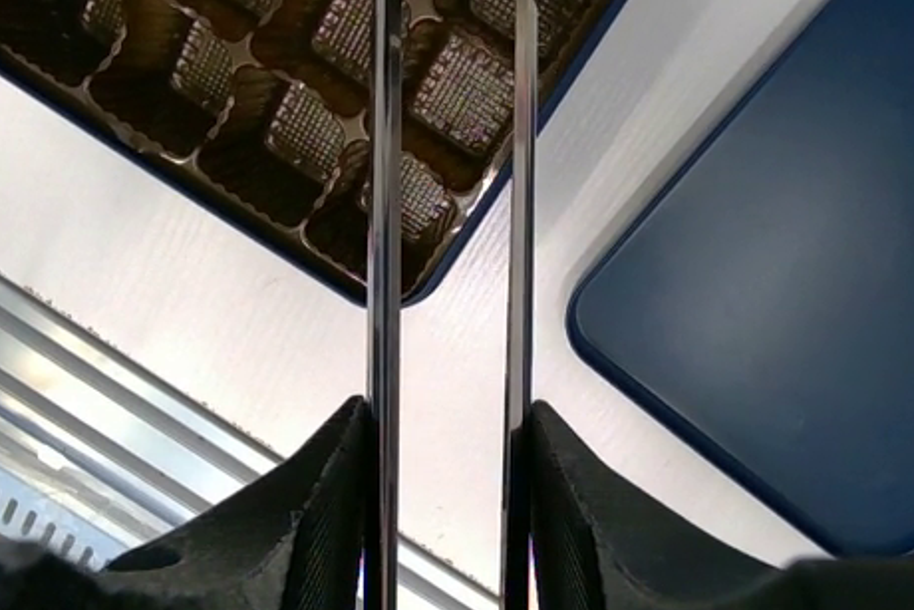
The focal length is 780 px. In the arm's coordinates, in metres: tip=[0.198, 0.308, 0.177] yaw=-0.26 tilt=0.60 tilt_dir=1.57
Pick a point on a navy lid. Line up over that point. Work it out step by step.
Navy lid: pixel (849, 305)
Where the gripper would land: (523, 256)
Error right in the image ≈ 0.121 m
Error up in the image ≈ -0.015 m
Image right, in the arm's axes = (cos(yaw), sin(yaw)) = (cos(-0.26), sin(-0.26)) = (0.966, -0.257)
Image up, in the arm's axes = (-sin(yaw), cos(yaw)) = (0.257, 0.966)
Move = error right × image right + error up × image up = 0.121 × (0.966, -0.257) + (-0.015) × (0.257, 0.966) = (0.113, -0.046) m
New position = tip + move = (0.198, 0.308) + (0.113, -0.046) = (0.311, 0.262) m
Distance to move = √(0.113² + (-0.046)²) = 0.122 m
Lined up already (within 0.02 m)? 0.122 ≥ 0.02, so no
